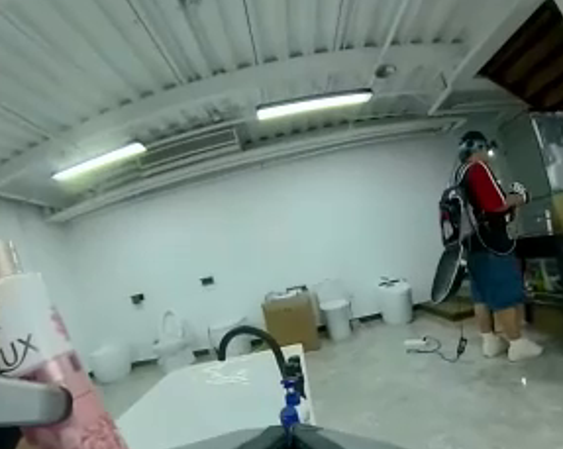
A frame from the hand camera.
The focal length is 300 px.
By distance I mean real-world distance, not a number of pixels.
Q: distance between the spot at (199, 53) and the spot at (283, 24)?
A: Approximately 0.72 m.
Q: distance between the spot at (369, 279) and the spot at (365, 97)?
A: Approximately 2.29 m.
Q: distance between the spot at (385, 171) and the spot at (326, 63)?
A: Approximately 1.93 m.
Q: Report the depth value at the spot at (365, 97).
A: It's about 2.86 m away.
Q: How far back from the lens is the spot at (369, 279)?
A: Approximately 3.86 m.
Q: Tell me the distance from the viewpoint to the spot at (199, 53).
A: Close to 2.34 m.
